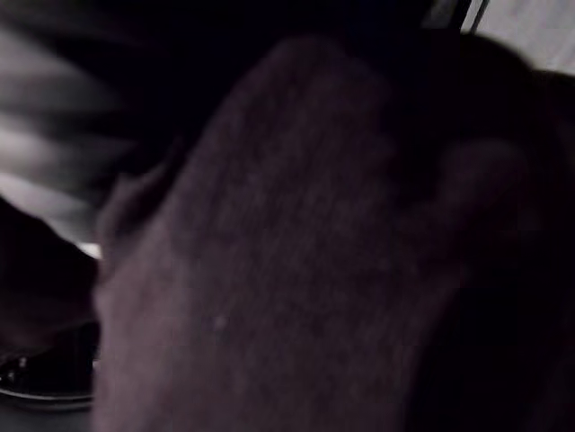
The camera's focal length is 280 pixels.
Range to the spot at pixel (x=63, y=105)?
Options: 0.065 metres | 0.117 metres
0.065 metres
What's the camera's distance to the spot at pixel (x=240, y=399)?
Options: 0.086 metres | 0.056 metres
0.056 metres
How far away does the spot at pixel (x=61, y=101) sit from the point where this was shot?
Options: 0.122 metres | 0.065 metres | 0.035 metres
0.065 metres
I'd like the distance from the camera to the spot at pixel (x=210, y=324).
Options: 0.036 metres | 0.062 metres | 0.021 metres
0.062 metres
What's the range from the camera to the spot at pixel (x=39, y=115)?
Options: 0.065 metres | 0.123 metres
0.065 metres
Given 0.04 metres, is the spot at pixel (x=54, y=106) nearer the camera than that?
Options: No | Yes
No
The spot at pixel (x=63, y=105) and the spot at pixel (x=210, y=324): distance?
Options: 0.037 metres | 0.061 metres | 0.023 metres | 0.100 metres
0.061 metres
